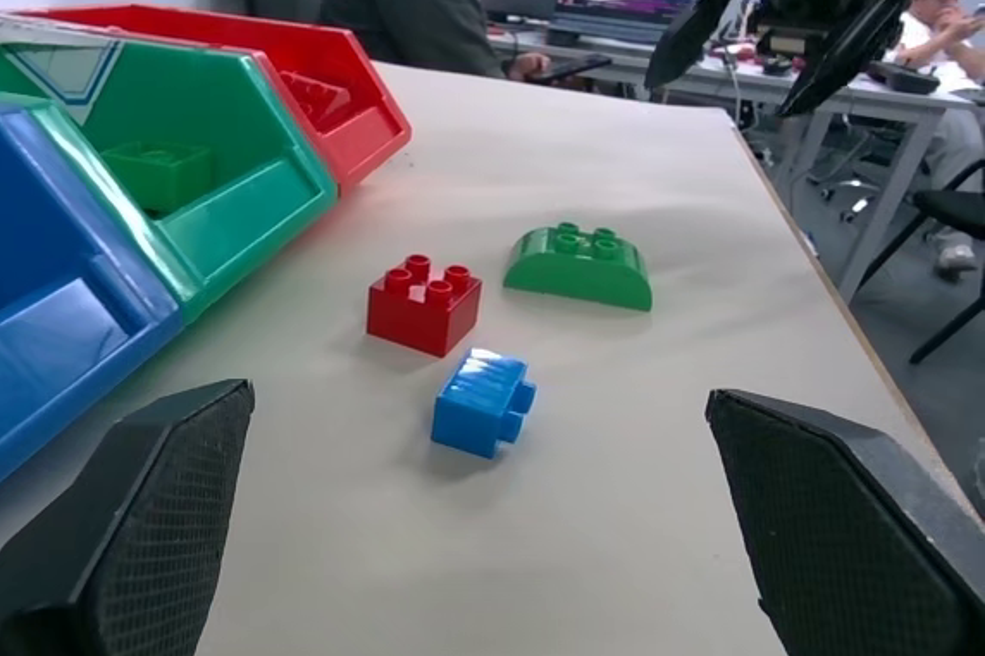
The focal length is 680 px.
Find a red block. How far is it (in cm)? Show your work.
Pixel: (424, 314)
Opposite edges: (371, 288), (475, 318)
Size in the image = √((475 - 371)² + (318 - 288)²) = 108 px
True size ≈ 4.0 cm
Distance from the camera = focal length · true size / size in the image = 680 · 4.0 / 108 = 25.2 cm
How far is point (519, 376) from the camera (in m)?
0.20
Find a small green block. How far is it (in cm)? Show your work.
Pixel: (562, 259)
Opposite edges: (513, 250), (647, 274)
Size in the image = √((647 - 513)² + (274 - 250)²) = 136 px
True size ≈ 5.7 cm
Distance from the camera = focal length · true size / size in the image = 680 · 5.7 / 136 = 28.5 cm
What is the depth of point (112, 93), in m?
0.27
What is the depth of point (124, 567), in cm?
6.1
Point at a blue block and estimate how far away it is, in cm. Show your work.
Pixel: (486, 400)
Opposite edges: (443, 390), (522, 416)
Size in the image = √((522 - 443)² + (416 - 390)²) = 83 px
True size ≈ 2.3 cm
Distance from the camera = focal length · true size / size in the image = 680 · 2.3 / 83 = 18.8 cm
